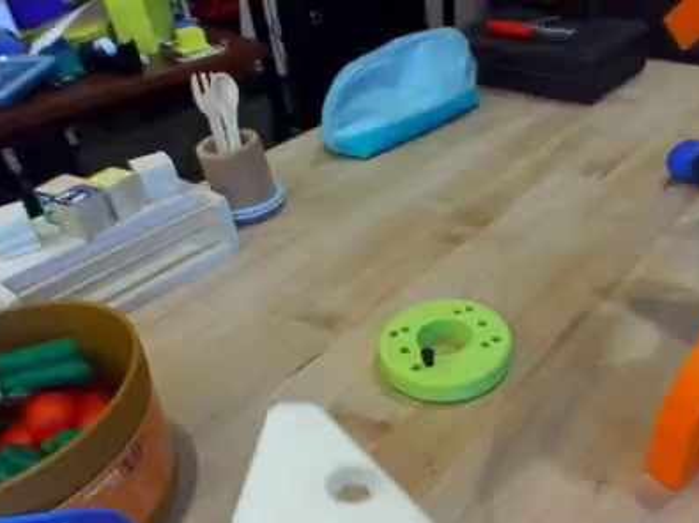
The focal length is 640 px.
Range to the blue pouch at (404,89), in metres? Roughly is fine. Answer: 0.72 metres.
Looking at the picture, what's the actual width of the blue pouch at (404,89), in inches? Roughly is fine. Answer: 4 inches.
